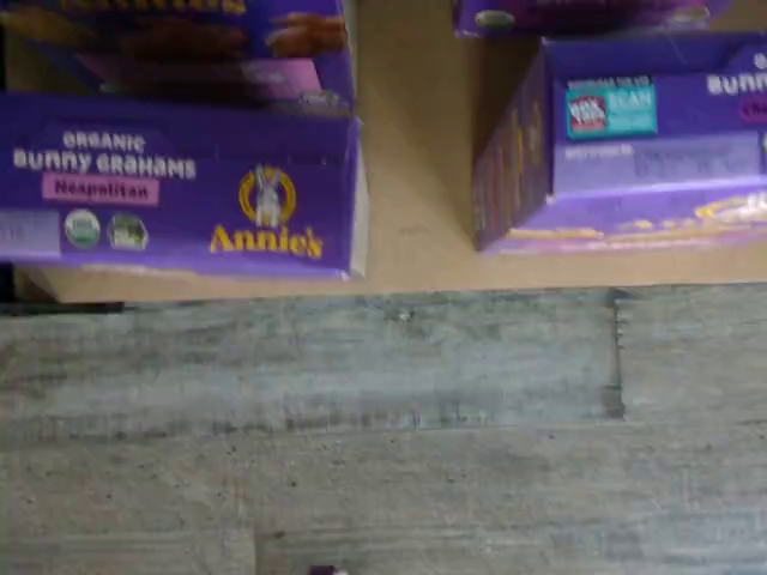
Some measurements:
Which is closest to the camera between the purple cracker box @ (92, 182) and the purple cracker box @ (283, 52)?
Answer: The purple cracker box @ (92, 182)
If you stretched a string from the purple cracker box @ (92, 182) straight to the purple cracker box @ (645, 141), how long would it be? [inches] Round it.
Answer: Around 6 inches
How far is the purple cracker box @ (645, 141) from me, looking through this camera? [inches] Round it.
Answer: Around 8 inches
